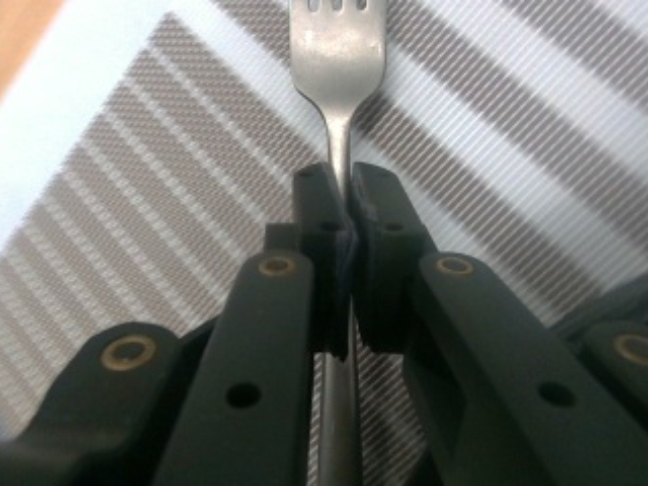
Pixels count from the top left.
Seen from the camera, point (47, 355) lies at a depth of 15 centimetres.
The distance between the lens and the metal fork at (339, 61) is 11 centimetres.
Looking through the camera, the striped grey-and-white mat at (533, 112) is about 11 centimetres away.
